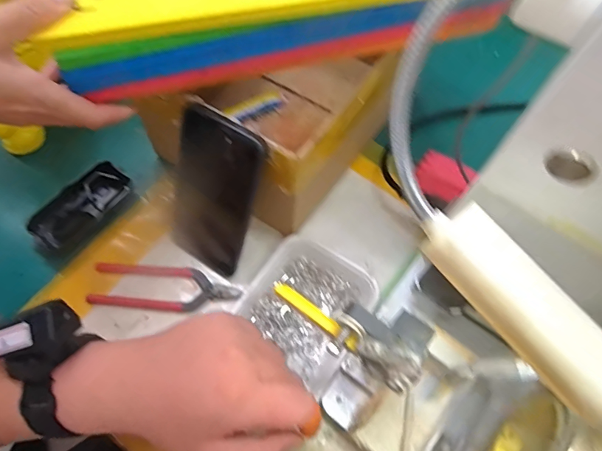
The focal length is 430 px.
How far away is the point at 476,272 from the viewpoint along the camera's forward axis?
15.0cm

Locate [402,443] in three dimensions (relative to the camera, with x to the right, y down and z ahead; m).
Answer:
(0.077, 0.167, 0.340)

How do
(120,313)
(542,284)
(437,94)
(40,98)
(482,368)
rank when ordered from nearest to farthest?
(542,284), (482,368), (40,98), (120,313), (437,94)

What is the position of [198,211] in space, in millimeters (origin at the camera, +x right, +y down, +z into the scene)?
(-96, -13, 395)

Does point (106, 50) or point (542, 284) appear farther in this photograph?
point (106, 50)

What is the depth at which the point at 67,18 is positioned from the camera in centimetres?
27.5

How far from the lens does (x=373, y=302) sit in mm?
402

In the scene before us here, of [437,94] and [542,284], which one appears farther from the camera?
[437,94]

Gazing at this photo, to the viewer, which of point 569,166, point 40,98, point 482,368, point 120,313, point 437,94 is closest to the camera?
point 569,166

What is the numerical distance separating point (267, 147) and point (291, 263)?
14.6 centimetres

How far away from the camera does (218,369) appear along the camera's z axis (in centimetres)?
26.8

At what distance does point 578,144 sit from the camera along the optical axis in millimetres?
206

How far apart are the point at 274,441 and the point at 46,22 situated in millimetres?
313

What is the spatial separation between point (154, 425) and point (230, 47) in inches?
10.61

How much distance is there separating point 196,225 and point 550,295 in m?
0.322

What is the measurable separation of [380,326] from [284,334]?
5.44 inches

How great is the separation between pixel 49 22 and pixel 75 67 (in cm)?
3.0

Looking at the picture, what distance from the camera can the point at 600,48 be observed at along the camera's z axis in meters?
0.171

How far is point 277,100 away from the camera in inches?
20.38

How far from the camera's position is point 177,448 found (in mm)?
282

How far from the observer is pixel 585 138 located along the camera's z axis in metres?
0.203

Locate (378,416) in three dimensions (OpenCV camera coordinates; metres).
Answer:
(0.060, 0.150, 0.348)

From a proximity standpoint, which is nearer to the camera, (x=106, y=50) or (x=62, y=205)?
(x=106, y=50)
